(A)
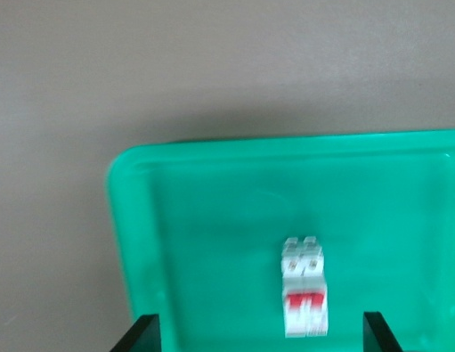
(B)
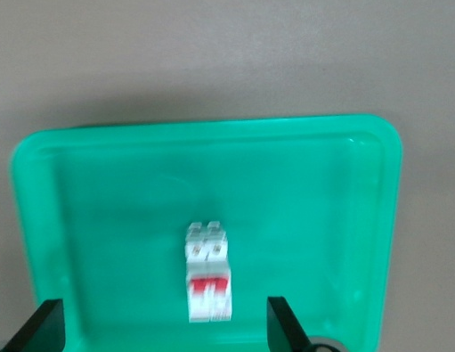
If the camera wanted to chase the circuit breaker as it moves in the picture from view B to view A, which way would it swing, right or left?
Right.

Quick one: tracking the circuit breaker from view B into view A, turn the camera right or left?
Right.

